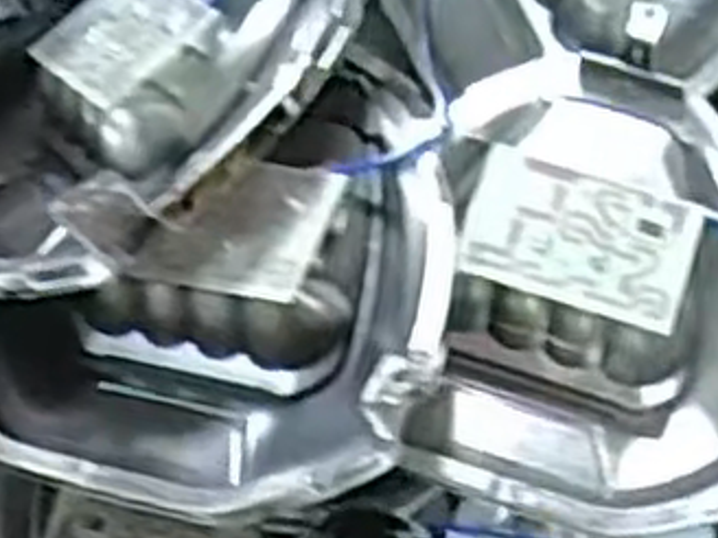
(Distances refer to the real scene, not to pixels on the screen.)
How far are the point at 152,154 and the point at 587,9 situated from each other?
14.1cm

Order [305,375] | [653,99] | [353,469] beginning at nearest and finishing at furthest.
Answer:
[353,469] < [305,375] < [653,99]

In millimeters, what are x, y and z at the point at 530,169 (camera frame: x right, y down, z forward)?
(47, -27, 390)

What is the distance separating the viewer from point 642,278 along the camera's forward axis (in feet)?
1.232

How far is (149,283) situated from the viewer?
37.4 centimetres

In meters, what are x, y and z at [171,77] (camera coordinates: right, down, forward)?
(-0.048, -0.050, 0.380)

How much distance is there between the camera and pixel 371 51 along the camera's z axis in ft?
1.457

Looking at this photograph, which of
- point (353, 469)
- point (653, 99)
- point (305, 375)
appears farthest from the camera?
point (653, 99)

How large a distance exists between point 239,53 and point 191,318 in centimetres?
7.1

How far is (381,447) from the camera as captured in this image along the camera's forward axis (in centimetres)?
33.5

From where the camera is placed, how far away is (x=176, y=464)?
361 millimetres

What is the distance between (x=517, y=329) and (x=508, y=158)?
4.7 cm

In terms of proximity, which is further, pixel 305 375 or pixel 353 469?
pixel 305 375

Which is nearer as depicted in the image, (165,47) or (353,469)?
(353,469)

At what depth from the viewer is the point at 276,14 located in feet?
1.272

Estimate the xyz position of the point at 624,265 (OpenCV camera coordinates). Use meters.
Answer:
(0.070, -0.001, 0.377)

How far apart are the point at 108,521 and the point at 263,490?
0.374 ft

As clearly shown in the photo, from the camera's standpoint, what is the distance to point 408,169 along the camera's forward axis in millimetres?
394

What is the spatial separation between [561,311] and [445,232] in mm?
38

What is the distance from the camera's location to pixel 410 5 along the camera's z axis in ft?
1.435

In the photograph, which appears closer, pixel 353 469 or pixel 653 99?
pixel 353 469

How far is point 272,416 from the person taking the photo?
0.365 m
